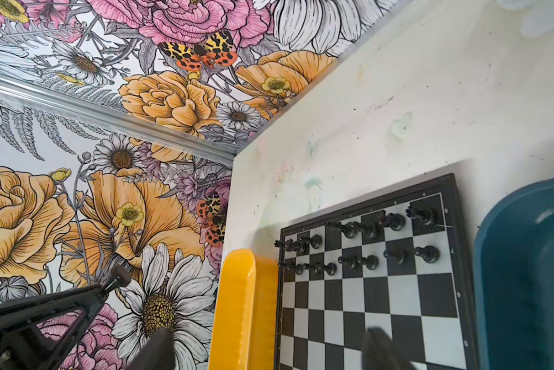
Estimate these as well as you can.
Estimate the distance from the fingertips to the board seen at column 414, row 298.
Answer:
265mm.
